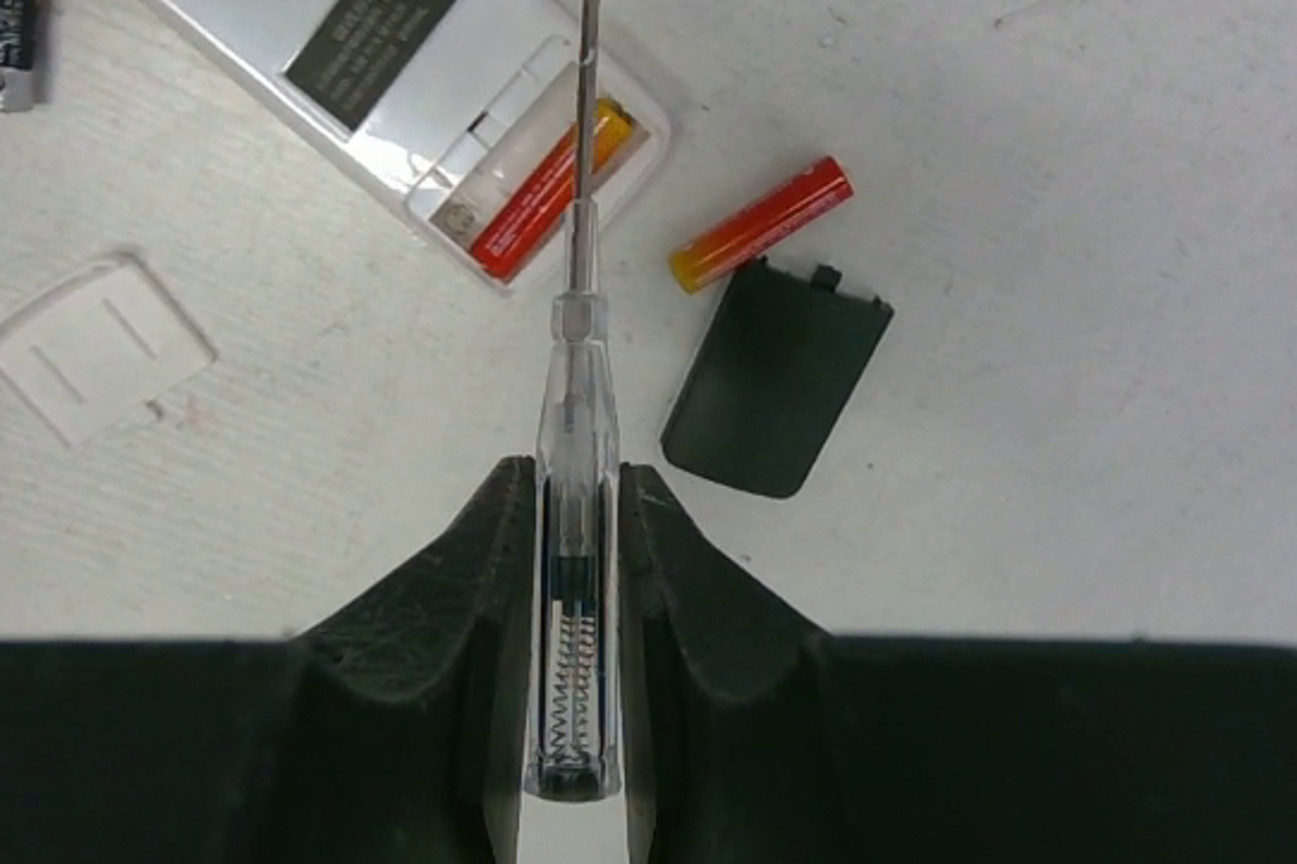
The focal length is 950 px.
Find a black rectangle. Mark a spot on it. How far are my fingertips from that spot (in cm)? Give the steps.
Where the fingertips would meet: at (574, 482), depth ≈ 14.9 cm
Black rectangle: at (393, 5), depth ≈ 17.7 cm
Forward = object depth - fingertip depth = 17.7 - 14.9 = 2.8 cm
Right of the fingertips ≈ -3.5 cm
Down from the fingertips ≈ -8.6 cm
Distance = √(forward² + right² + down²) = √(2.8² + (-3.5)² + (-8.6)²) = 9.7 cm
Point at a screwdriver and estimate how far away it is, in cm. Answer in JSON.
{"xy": [575, 712], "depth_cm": 11.8}
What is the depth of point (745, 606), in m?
0.09
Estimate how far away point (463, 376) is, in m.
0.23
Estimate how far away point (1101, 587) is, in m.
0.26
